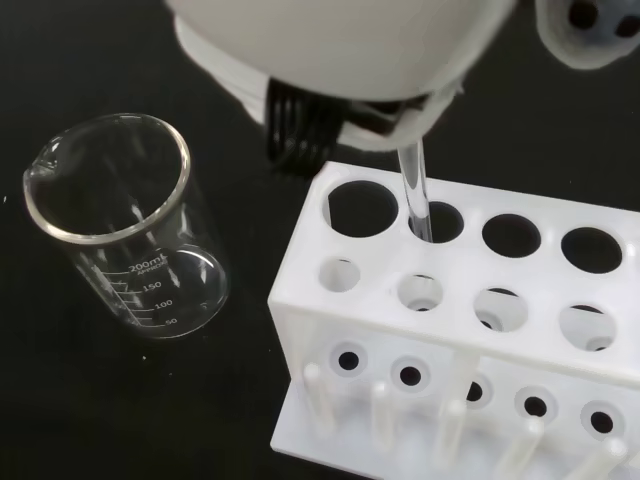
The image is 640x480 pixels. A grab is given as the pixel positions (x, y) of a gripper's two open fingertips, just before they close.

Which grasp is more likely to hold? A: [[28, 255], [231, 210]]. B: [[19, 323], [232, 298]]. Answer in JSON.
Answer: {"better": "A", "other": "slips"}

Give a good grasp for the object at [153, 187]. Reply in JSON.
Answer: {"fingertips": [[33, 259], [219, 168]]}

